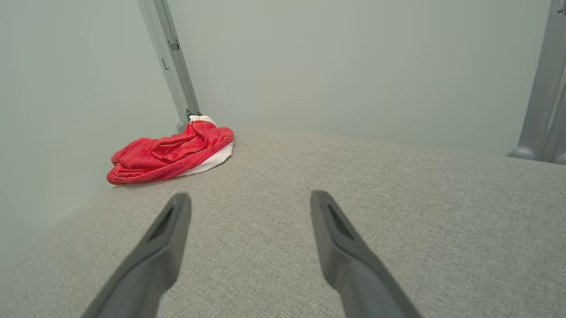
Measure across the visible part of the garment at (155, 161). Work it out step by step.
Physical size ~ 22.2 cm
Opposite edges: (109, 182), (230, 129)
Size in the image = sqrt((230 - 109)**2 + (182 - 129)**2) = 132 px
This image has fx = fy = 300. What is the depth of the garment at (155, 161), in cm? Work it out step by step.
Depth = focal length * physical size / size in the image = 300 * 22.2 / 132 = 50.5 cm
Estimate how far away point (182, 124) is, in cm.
109.7
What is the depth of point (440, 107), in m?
0.597
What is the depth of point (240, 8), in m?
0.809
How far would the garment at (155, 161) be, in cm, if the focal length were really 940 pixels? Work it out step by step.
Depth = focal length * physical size / size in the image = 940 * 22.2 / 132 = 158.1 cm
